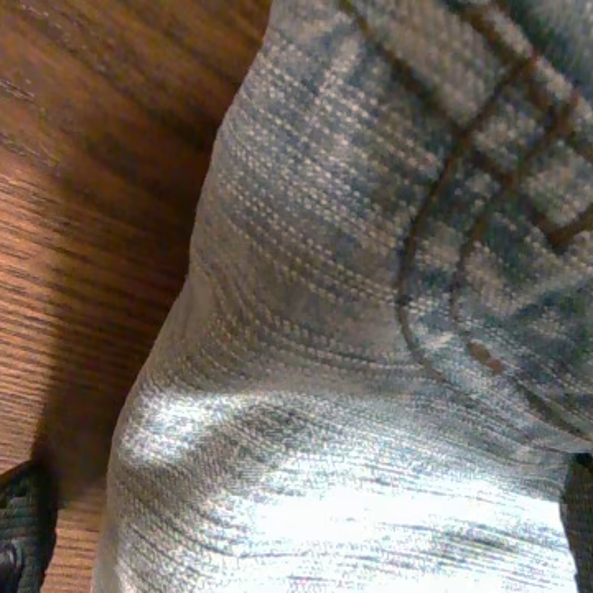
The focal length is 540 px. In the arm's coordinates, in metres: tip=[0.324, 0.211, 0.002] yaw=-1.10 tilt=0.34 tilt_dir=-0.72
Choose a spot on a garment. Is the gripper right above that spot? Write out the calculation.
Garment: pixel (513, 280)
Spot straight below the gripper: (304, 486)
Offset right in the picture ≈ 0.012 m
Offset up in the picture ≈ 0.046 m
Picture right, in the arm's axes = (cos(yaw), sin(yaw)) = (cos(-1.10), sin(-1.10)) = (0.454, -0.891)
Picture up, in the arm's axes = (-sin(yaw), cos(yaw)) = (0.891, 0.454)
Move = offset right × picture right + offset up × picture up = 0.012 × (0.454, -0.891) + 0.046 × (0.891, 0.454) = (0.046, 0.010) m
Target = tip + move = (0.324, 0.211) + (0.046, 0.010) = (0.370, 0.221) m
Length of the move = √(0.046² + 0.010²) = 0.047 m
Lined up (within 0.02 m)? 0.047 ≥ 0.02, so no
